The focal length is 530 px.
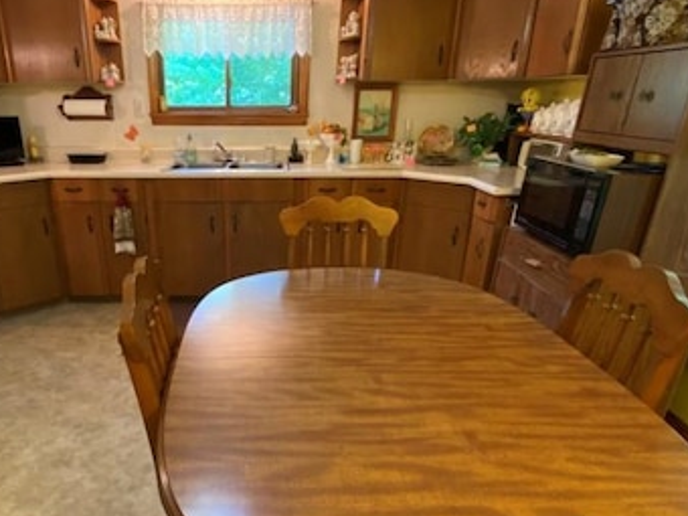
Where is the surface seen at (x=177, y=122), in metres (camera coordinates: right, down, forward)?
(-1.23, -0.97, 3.79)

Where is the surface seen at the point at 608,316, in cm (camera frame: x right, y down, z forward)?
(66, 16, 153)

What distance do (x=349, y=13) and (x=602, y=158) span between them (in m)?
2.06

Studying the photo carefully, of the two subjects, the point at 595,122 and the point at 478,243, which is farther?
the point at 478,243

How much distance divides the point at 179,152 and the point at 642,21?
8.85 ft

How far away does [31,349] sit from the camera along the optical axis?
2.81 meters

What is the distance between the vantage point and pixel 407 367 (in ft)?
4.21

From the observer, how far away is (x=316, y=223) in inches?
83.4

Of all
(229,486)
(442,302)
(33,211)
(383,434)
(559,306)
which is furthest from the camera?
(33,211)

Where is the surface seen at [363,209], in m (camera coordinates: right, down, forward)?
(0.05, -0.17, 2.10)

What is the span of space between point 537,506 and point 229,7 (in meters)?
3.61

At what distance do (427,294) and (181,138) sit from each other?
2711 mm

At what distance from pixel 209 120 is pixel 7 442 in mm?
2583

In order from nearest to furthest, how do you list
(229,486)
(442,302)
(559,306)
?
(229,486) → (442,302) → (559,306)

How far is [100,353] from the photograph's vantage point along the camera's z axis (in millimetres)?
2820

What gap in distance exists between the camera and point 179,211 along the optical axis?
3419mm

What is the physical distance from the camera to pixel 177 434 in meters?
0.95

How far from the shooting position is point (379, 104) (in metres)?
3.95

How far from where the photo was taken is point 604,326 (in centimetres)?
153

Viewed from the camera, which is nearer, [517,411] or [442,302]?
[517,411]

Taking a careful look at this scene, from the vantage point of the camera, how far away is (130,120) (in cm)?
374

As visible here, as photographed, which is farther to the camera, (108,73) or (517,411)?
(108,73)

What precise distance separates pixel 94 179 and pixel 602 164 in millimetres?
2753
